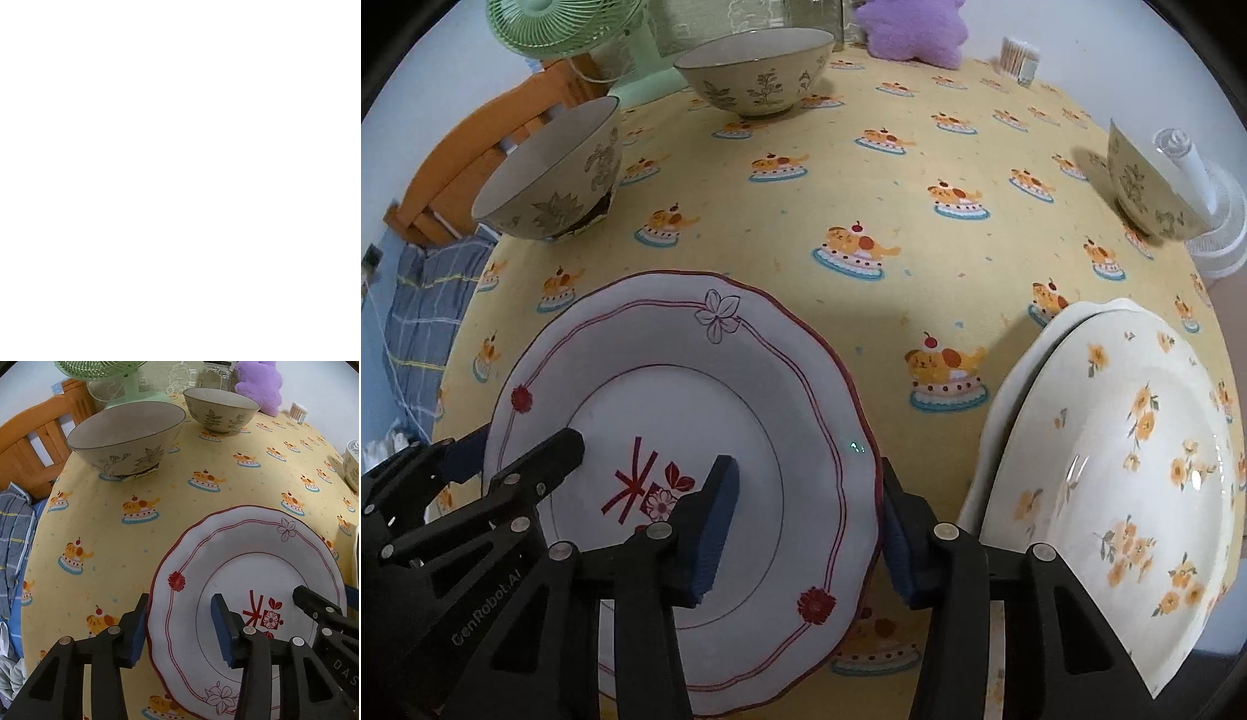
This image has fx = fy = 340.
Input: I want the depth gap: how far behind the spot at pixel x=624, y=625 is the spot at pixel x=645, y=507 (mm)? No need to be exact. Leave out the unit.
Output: 77
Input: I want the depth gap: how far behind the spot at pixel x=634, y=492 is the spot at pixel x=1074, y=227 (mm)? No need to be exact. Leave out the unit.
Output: 40
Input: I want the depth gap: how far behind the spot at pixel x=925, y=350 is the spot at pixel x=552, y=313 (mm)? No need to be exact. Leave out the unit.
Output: 28
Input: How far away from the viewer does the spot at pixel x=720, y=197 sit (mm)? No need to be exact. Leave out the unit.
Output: 185
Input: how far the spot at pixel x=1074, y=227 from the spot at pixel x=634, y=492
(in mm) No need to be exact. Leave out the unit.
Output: 301
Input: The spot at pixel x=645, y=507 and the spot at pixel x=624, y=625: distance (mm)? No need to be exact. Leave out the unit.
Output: 83
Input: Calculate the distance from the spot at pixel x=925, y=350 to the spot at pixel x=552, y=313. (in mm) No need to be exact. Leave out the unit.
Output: 213
